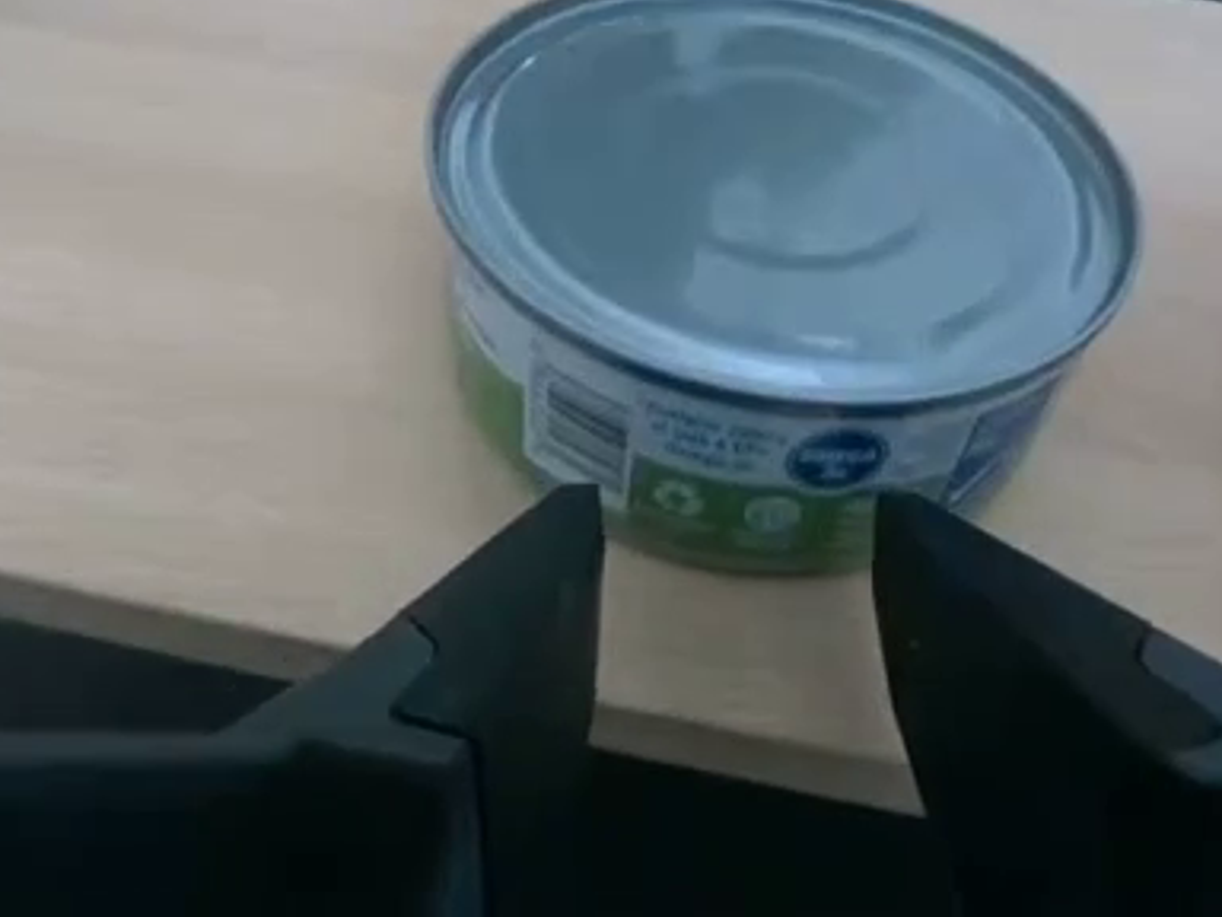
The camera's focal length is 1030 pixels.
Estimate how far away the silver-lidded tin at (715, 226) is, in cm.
12.1
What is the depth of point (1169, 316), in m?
0.157
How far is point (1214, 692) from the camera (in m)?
0.064
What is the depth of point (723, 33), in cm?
13.8
